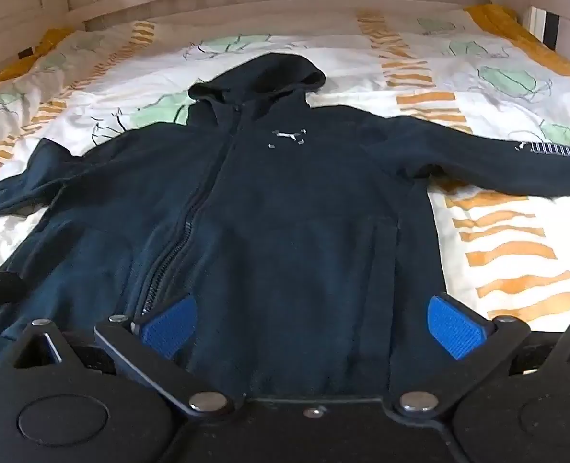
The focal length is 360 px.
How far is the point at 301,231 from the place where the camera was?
0.305m

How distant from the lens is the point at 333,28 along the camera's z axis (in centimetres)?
94.2

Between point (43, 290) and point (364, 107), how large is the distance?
0.488 metres

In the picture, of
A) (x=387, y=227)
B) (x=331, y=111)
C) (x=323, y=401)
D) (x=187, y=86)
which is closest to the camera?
(x=323, y=401)

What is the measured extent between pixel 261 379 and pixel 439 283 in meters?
0.142

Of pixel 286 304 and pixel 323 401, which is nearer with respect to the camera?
pixel 323 401

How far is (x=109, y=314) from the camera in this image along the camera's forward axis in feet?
0.837

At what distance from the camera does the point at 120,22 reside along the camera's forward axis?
1.177 metres

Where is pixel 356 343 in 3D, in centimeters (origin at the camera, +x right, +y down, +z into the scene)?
(4.3, 7.0, 21.2)

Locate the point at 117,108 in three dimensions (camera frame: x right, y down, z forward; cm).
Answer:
(-35.2, -24.9, 65.1)

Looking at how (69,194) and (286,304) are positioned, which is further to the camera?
(69,194)

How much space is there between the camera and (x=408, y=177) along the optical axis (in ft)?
1.075

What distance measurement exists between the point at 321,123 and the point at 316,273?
10.16 inches

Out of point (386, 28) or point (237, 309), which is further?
point (386, 28)

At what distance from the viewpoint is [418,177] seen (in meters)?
0.324

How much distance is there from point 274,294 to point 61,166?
1.184ft

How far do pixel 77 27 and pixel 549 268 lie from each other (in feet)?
5.591

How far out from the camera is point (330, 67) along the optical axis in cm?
66.7

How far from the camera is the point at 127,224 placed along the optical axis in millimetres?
348

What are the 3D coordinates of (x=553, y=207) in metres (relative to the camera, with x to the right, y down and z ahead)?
(0.272, -0.022, 0.288)

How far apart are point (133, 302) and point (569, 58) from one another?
3.844 feet

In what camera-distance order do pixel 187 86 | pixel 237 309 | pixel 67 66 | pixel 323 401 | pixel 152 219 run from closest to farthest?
pixel 323 401
pixel 237 309
pixel 152 219
pixel 187 86
pixel 67 66

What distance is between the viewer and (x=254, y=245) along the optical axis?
297mm
